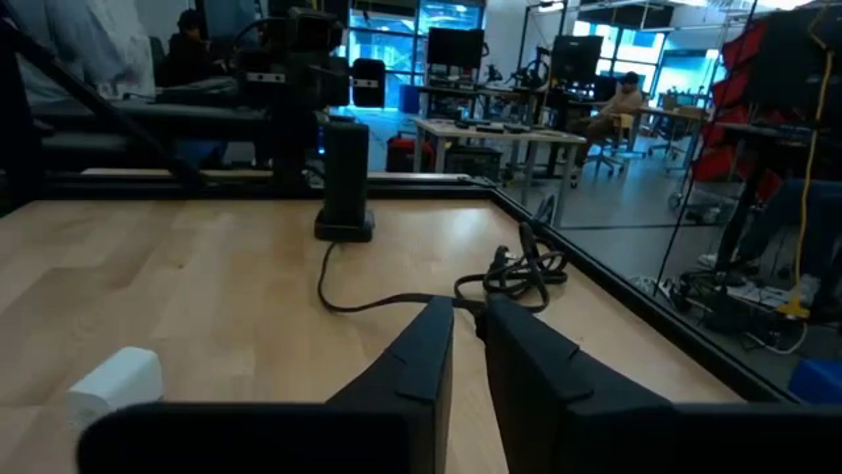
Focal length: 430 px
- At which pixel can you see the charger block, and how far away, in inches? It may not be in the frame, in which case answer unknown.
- (119, 382), 10 in
